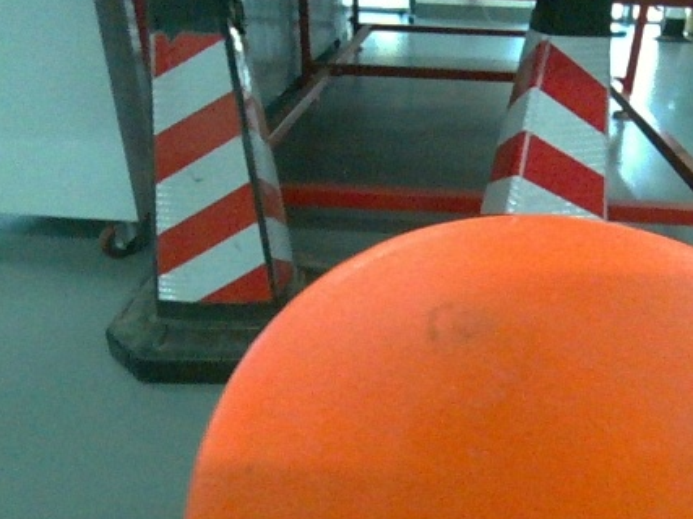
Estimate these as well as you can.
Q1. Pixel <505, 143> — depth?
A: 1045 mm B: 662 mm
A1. A

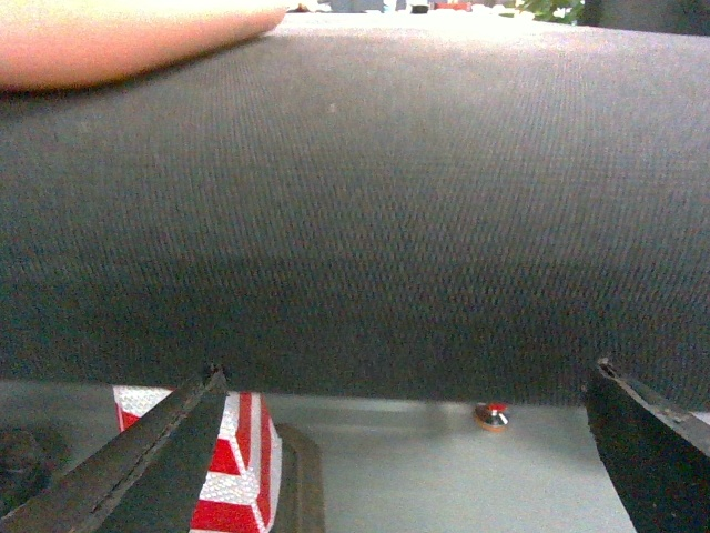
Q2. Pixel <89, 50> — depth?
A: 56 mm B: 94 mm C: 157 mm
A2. C

